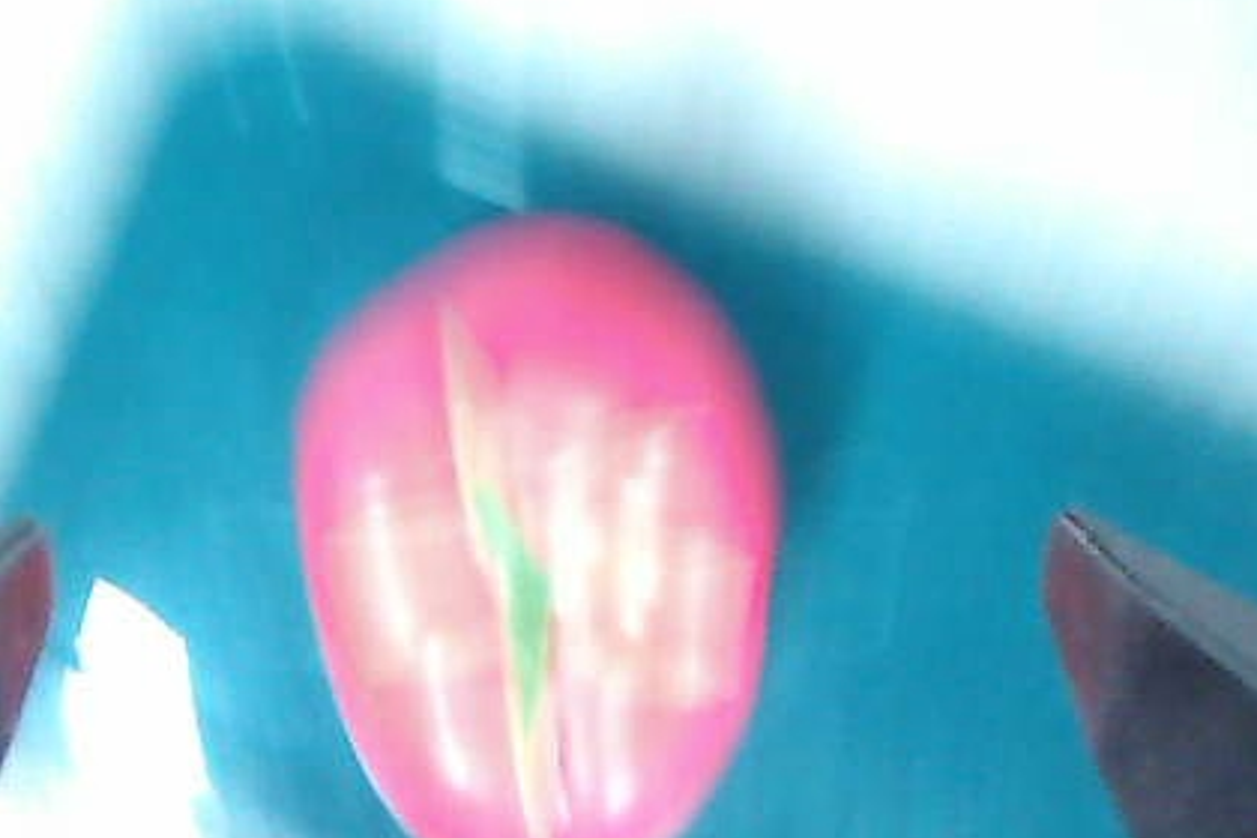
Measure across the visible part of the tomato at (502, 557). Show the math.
Actual size ≈ 7.4 cm
Endpoints: (306, 586), (780, 518)
Size in the image = √((780 − 306)² + (586 − 518)²) = 479 px
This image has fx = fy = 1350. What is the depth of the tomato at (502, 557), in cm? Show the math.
Depth = focal length × actual size ÷ size in the image = 1350 × 7.4 ÷ 479 = 20.9 cm
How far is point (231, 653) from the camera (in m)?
0.256
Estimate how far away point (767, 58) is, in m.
0.256
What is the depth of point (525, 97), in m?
0.257
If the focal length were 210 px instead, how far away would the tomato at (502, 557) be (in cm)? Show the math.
Depth = focal length × actual size ÷ size in the image = 210 × 7.4 ÷ 479 = 3.2 cm
